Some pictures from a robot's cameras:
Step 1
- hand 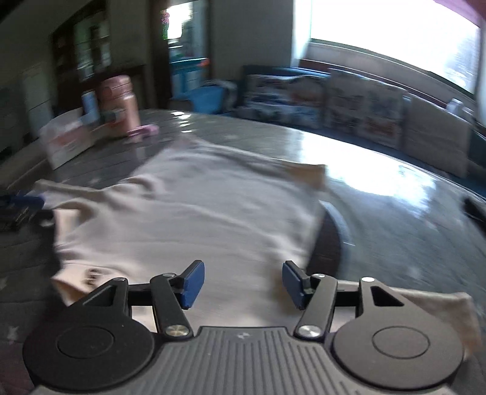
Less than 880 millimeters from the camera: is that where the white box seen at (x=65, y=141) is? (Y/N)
Y
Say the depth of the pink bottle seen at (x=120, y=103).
around 427 millimeters
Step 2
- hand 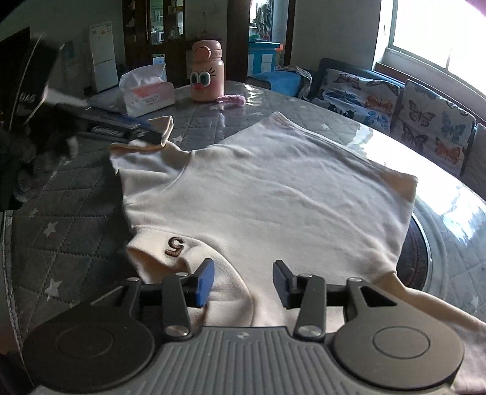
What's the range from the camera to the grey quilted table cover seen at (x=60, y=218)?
around 218 millimeters
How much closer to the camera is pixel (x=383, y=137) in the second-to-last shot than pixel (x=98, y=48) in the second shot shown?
1324 millimeters
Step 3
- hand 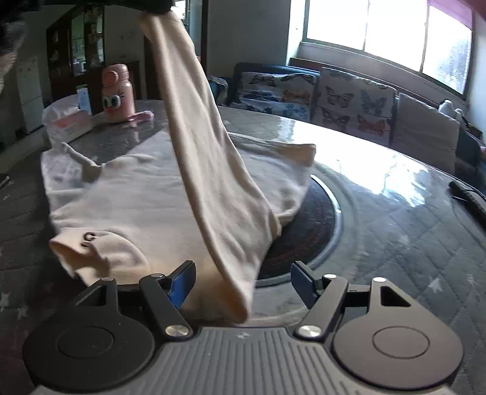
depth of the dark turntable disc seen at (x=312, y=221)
around 249 millimeters
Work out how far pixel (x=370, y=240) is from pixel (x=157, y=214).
around 241 millimeters
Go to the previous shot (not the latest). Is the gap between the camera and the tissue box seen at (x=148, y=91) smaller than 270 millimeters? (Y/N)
N
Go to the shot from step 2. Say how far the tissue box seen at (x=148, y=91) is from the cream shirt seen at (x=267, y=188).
around 365 millimeters
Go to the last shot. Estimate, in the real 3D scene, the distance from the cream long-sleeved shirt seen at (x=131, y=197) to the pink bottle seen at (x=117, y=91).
around 359 millimeters
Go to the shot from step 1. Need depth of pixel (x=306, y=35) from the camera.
around 1781 millimeters
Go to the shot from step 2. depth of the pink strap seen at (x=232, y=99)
around 464 millimeters
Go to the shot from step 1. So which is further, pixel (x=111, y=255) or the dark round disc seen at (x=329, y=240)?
the dark round disc seen at (x=329, y=240)
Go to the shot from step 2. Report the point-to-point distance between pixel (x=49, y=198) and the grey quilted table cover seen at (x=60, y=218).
around 71 millimeters
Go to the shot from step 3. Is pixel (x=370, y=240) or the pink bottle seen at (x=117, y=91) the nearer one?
pixel (x=370, y=240)
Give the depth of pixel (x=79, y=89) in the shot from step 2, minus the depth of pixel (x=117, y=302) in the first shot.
2938 millimeters
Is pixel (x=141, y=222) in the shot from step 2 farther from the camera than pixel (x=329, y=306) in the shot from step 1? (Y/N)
Y
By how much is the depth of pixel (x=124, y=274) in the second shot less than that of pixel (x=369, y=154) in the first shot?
244 millimeters
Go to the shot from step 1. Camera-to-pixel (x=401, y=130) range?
around 1265 millimeters
